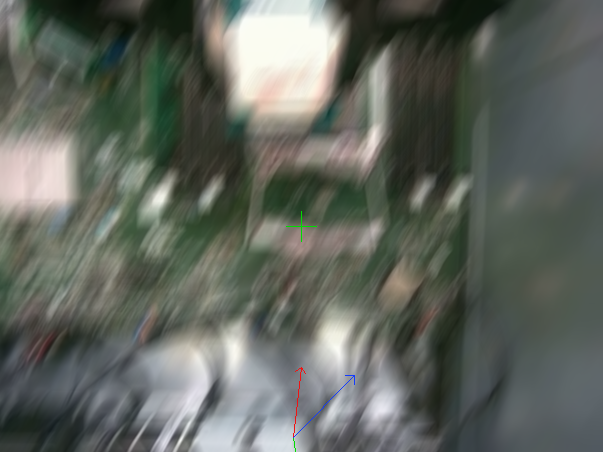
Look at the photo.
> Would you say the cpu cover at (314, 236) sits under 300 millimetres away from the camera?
yep
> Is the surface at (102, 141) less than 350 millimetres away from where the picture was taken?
yep
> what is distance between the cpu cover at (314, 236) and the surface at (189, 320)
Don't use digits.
ninety millimetres
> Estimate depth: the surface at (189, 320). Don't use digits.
two hundred twenty-four millimetres
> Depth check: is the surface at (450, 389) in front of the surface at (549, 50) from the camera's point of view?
nope
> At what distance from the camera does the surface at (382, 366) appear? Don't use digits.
two hundred forty-six millimetres
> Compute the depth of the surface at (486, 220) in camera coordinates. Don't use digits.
two hundred six millimetres
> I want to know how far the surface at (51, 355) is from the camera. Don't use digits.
two hundred thirty-one millimetres
